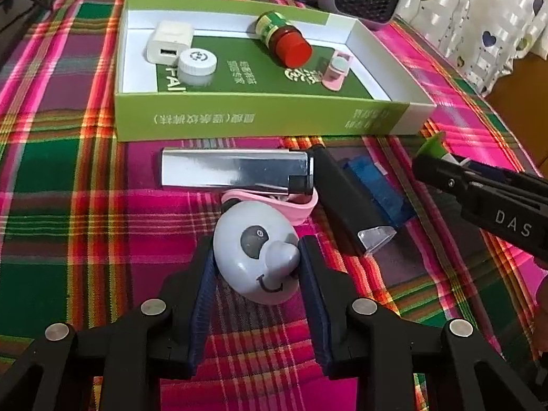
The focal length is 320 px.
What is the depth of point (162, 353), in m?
0.064
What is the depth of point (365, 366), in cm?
6.2
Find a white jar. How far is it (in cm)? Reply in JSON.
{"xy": [198, 64], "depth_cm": 21.1}
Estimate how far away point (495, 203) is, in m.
0.118
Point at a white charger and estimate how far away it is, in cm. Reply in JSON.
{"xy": [169, 42], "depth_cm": 22.1}
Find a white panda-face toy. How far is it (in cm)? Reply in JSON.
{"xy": [258, 257], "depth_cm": 10.8}
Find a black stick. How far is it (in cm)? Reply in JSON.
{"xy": [347, 199], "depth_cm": 15.9}
